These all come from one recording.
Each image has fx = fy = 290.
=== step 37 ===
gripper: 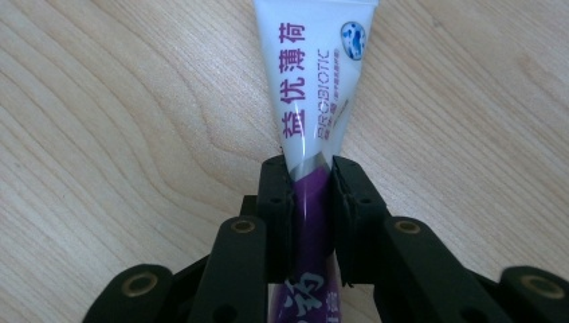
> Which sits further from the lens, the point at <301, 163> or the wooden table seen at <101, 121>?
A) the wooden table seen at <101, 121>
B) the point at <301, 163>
A) the wooden table seen at <101, 121>
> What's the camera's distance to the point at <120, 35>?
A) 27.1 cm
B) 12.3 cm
B) 12.3 cm
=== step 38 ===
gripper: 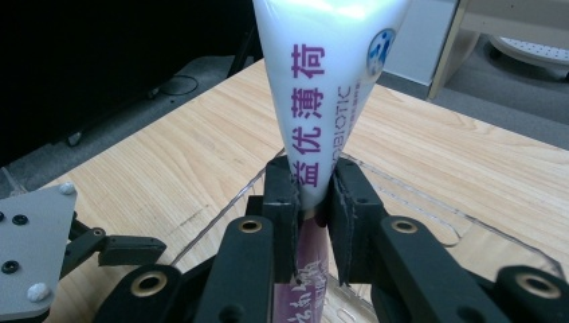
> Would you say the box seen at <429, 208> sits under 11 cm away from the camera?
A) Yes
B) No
B) No
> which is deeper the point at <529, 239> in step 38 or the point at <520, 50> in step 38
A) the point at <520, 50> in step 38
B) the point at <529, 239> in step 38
A) the point at <520, 50> in step 38
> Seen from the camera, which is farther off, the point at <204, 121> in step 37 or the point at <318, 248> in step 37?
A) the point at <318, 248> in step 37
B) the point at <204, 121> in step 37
B) the point at <204, 121> in step 37
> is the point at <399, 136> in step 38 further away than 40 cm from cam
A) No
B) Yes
A) No
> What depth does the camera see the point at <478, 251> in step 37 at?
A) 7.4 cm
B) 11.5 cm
B) 11.5 cm
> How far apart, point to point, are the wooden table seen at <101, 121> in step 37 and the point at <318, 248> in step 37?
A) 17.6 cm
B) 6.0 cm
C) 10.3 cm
C) 10.3 cm
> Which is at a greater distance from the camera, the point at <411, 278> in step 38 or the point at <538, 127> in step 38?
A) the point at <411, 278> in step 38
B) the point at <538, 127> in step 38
B) the point at <538, 127> in step 38
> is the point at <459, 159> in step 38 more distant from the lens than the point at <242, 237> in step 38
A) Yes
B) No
A) Yes
